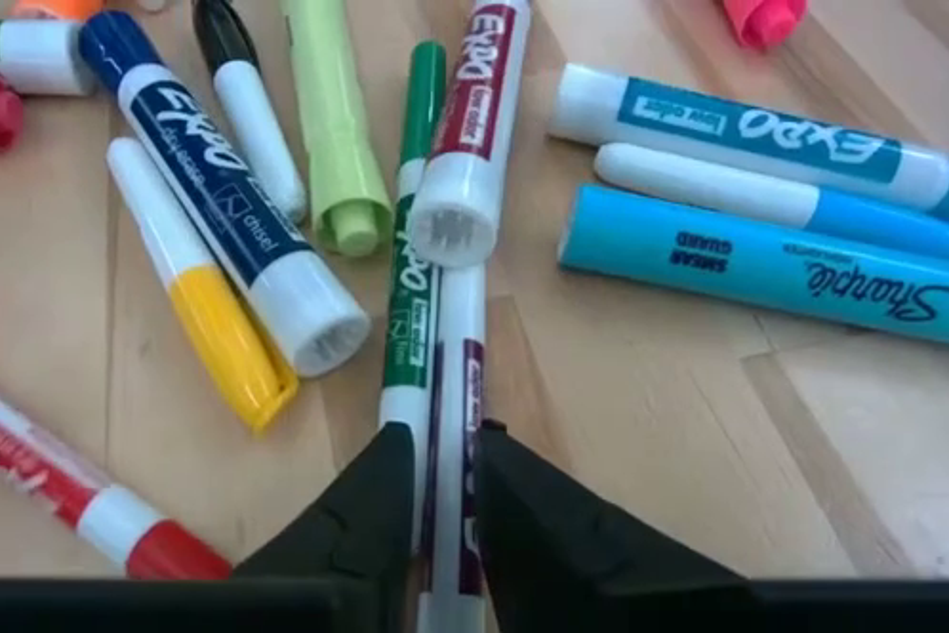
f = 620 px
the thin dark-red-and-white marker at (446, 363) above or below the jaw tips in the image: above
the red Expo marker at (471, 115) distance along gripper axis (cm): 2.2
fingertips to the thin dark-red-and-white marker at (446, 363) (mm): 19
